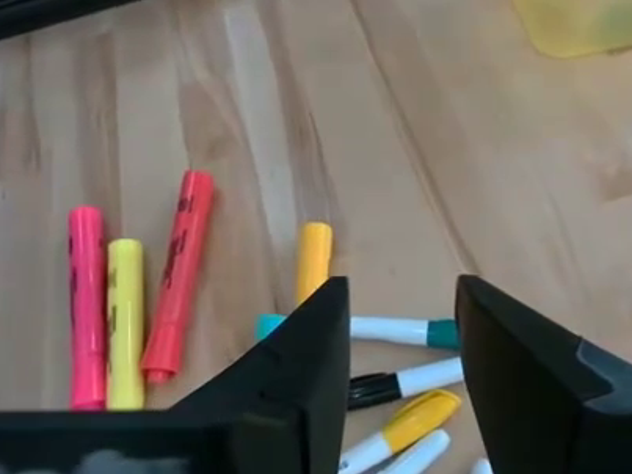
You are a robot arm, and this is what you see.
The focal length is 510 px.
[request] Compute the depth of pixel <240, 226> in camera coordinates. Give it in inches. Return JSON.
[reply] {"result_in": 12.0}
[request] Would pixel <63, 137> be more than 20 inches from the camera in this shot? Return JSON.
[reply] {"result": false}
[request] From the camera, how far is pixel <46, 248>? Give it in inches. Return JSON.
[reply] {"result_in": 12.8}
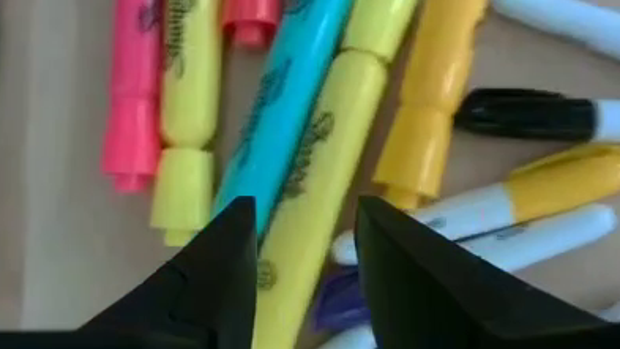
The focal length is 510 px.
[request] Compute the depth of pixel <171, 100> in camera coordinates. Give it in inches. Return JSON.
[reply] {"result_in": 5.9}
[request] Would pixel <365, 141> be more than 10 inches from the camera in this shot? Return JSON.
[reply] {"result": false}
[request] From the camera, how far is pixel <436, 264>? Give it in inches. Return JSON.
[reply] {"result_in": 3.0}
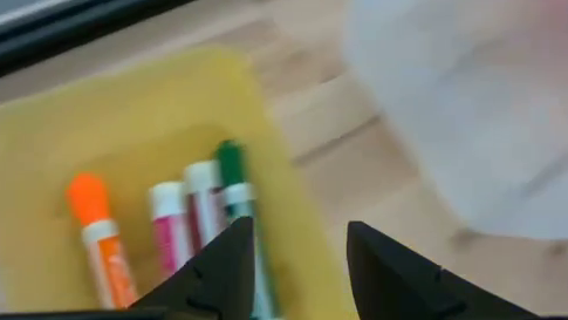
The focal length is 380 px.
[request] Compute the depth of pixel <559, 230> in camera coordinates. Give it in inches. Return JSON.
[reply] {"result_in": 10.2}
[request] Would pixel <421, 54> be more than 30 inches from the camera in this shot? Return JSON.
[reply] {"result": false}
[request] From the camera, how far is pixel <226, 152>? Give it in inches. Return JSON.
[reply] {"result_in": 8.5}
